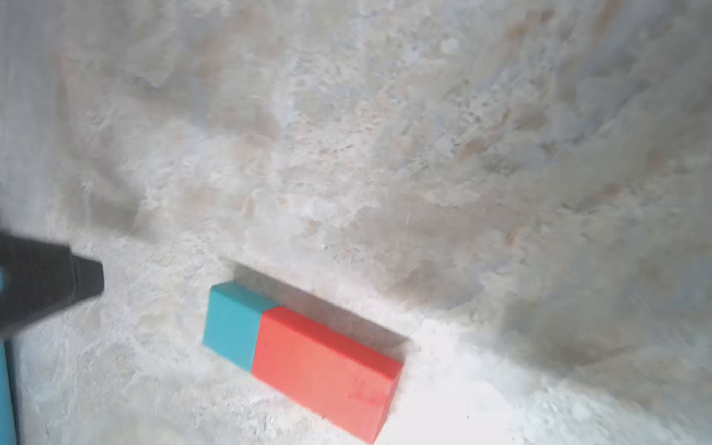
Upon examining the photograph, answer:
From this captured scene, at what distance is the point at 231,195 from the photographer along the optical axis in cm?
17.1

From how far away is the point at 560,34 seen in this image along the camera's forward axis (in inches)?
4.63

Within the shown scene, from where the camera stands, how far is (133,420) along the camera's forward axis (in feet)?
0.70

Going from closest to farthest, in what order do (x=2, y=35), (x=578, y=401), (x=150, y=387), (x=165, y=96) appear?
1. (x=578, y=401)
2. (x=165, y=96)
3. (x=150, y=387)
4. (x=2, y=35)

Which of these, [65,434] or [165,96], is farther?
[65,434]

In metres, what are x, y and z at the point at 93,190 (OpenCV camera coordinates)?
(-0.167, -0.018, 0.214)

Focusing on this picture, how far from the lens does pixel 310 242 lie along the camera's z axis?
6.09 inches

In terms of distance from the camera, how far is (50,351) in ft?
0.82

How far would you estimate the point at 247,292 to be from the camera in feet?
0.54

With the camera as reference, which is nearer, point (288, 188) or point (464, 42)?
point (464, 42)

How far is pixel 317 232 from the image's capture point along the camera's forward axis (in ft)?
0.50

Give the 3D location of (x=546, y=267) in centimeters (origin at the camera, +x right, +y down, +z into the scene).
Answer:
(6.2, 1.5, 12.0)

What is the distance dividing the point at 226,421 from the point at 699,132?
0.722 feet

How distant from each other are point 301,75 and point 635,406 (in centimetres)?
16.1

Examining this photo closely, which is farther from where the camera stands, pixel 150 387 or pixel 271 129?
pixel 150 387

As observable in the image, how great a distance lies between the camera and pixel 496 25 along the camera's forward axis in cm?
12.4

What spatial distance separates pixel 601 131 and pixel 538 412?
87 mm

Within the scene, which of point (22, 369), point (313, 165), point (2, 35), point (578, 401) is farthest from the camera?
point (22, 369)

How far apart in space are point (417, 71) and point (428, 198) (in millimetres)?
42

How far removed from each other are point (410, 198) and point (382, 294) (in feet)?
0.12

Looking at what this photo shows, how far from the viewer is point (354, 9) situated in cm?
14.3

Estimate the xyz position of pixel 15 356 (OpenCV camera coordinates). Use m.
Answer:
(-0.299, 0.109, 0.275)

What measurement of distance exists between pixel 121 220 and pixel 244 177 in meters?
0.10
